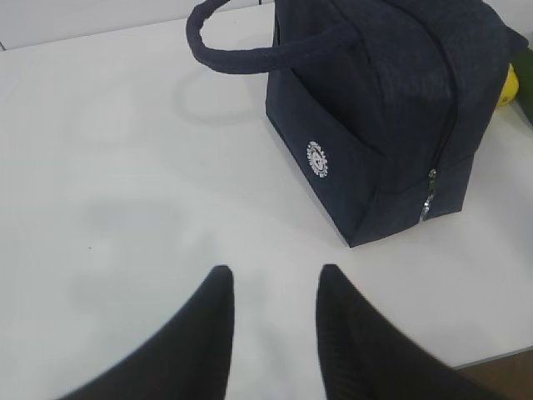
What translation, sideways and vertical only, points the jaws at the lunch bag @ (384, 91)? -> 73 millimeters right, 38 millimeters up.
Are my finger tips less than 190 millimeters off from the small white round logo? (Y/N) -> N.
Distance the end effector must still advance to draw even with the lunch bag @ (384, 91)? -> 174 millimeters.
